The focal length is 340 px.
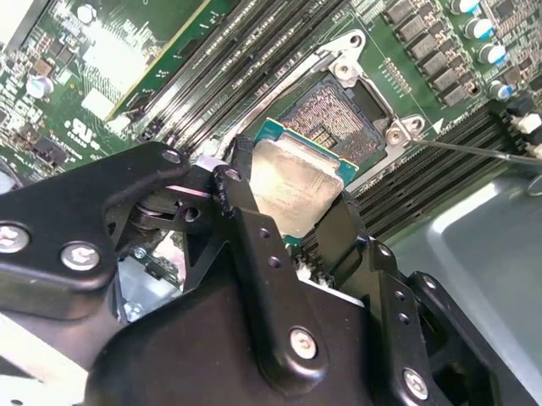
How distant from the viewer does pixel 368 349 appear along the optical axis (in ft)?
0.255

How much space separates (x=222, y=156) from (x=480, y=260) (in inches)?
5.89

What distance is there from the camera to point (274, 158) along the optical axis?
136 mm

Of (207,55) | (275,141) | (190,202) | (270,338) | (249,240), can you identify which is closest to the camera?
(270,338)

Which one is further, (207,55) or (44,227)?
(207,55)

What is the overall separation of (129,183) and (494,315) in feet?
0.545

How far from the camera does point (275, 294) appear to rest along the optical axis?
6.9cm

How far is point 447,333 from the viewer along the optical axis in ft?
0.319

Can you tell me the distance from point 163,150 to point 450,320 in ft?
0.332

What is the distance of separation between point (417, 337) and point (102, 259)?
0.073 metres

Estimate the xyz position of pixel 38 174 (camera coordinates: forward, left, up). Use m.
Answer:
(0.194, 0.134, 0.016)

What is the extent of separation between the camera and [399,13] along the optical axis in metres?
0.148

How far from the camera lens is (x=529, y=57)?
16.2 cm

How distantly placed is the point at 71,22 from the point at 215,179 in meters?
0.115

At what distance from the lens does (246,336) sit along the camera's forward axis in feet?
0.215

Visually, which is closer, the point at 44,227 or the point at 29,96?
the point at 44,227

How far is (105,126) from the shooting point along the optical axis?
17.9 cm

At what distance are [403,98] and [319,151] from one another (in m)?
0.068

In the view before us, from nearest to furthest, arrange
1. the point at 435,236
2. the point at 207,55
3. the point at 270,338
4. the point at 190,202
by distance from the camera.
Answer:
the point at 270,338 → the point at 190,202 → the point at 207,55 → the point at 435,236

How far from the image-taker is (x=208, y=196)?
10.5cm

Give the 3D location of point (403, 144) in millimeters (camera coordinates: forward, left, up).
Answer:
(183, -73, 31)

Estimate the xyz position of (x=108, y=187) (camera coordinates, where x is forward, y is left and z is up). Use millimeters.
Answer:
(80, 38, 3)
